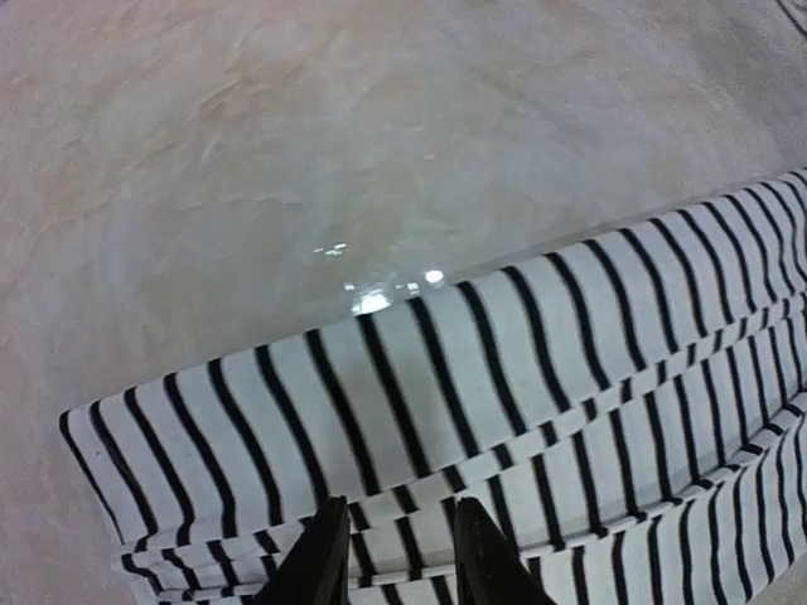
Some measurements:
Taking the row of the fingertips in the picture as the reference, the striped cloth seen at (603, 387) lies above it.
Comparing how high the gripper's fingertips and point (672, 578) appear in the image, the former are higher.
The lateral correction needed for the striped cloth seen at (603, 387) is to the right.
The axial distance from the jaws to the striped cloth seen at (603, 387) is 60 mm.
